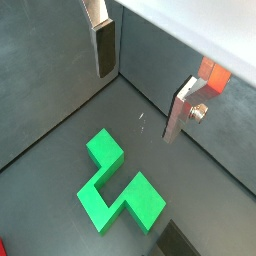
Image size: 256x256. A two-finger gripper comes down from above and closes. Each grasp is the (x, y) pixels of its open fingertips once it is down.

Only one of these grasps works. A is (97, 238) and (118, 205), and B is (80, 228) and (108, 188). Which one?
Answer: B

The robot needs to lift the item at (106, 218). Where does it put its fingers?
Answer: [[84, 224], [107, 197]]

